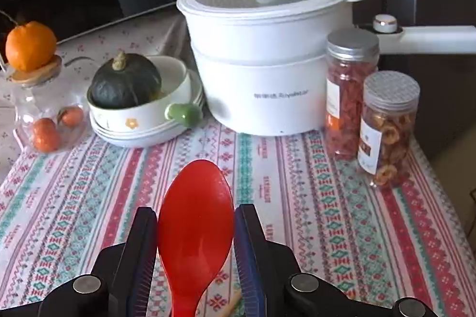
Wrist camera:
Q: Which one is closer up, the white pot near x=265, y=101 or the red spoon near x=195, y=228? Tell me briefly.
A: The red spoon is nearer.
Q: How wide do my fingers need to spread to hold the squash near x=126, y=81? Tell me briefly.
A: Probably around 0.098 meters.
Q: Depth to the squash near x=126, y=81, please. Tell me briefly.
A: Somewhere near 0.476 meters.
